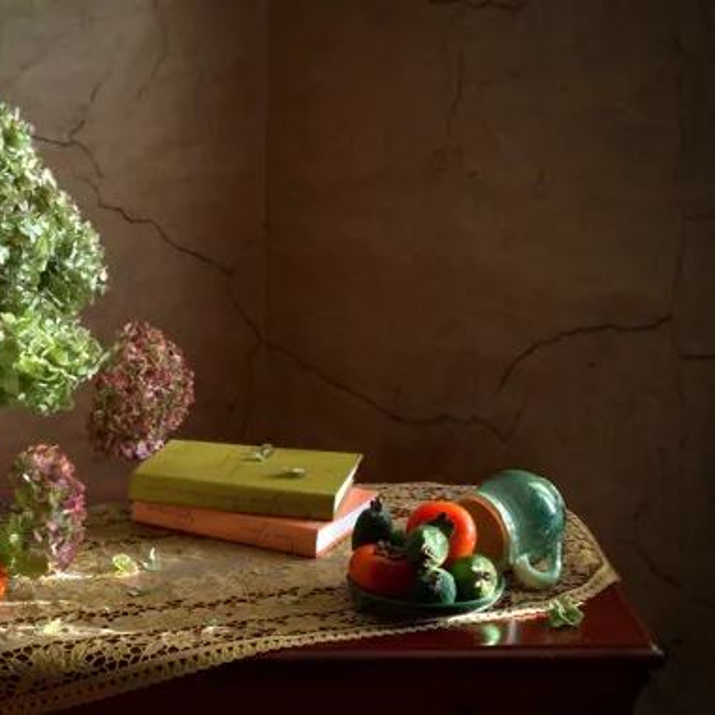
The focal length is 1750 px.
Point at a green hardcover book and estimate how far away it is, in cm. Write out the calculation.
Position in the image: (247, 478)
Endpoints: (132, 475), (350, 482)
Span in the image = √((350 − 132)² + (482 − 475)²) = 218 px
Real span ≈ 20.6 cm
Distance from the camera = focal length × real span ÷ span in the image = 1750 × 20.6 ÷ 218 = 165.4 cm
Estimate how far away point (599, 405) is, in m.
1.879
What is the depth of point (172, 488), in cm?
165.5
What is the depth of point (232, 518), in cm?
162.3
